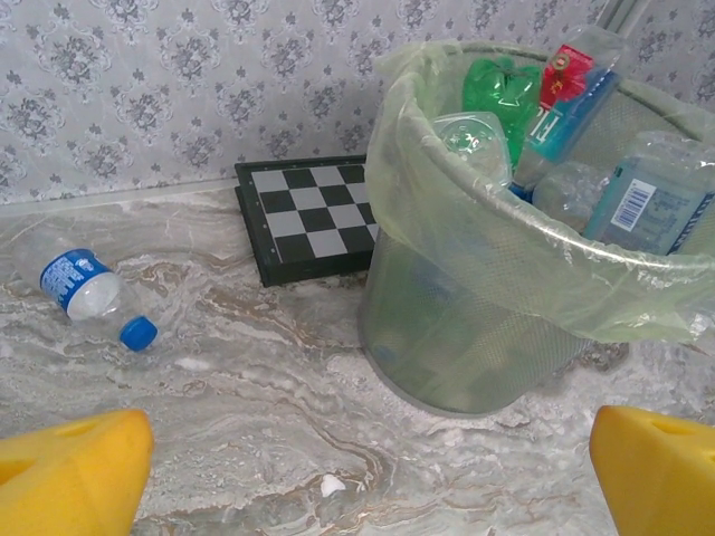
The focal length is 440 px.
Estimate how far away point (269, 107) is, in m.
0.591
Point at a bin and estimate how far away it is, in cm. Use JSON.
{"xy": [487, 295], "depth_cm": 29.1}
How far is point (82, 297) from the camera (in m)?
0.407
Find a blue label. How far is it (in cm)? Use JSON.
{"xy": [73, 268], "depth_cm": 41.4}
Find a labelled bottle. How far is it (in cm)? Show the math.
Pixel: (93, 295)
Edge pixels: (65, 311), (105, 266)
Size in pixels = √((105 - 65)² + (311 - 266)²) = 60 px
Physical size ≈ 5.4 cm
Depth = focal length × physical size / size in pixels = 440 × 5.4 / 60 = 39.6 cm
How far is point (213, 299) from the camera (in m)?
0.492
